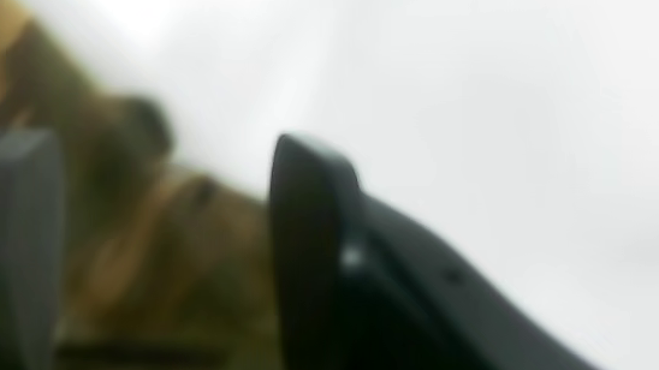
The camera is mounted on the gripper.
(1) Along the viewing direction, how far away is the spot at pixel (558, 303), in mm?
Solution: 216mm
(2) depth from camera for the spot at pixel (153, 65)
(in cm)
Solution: 20.6cm
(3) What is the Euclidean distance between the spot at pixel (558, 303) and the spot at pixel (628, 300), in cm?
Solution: 1.9cm
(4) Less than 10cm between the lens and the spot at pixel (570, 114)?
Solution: no
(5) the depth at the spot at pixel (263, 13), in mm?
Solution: 212mm
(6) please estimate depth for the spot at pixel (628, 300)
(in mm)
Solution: 218mm
